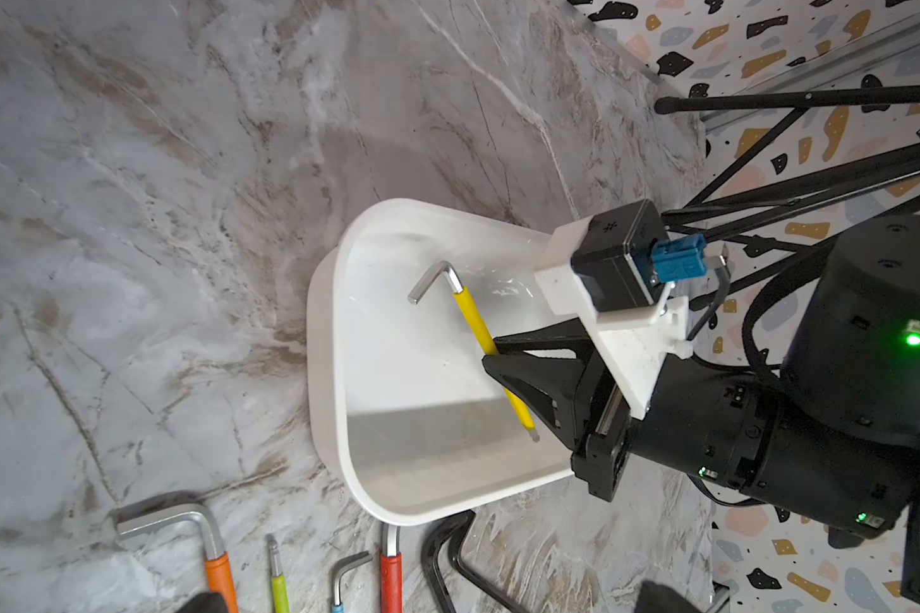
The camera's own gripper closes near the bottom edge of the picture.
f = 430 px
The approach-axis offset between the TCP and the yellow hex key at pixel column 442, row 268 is two hundred eight millimetres.
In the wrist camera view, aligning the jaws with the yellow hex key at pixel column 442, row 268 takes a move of six millimetres to the right and nineteen millimetres up.
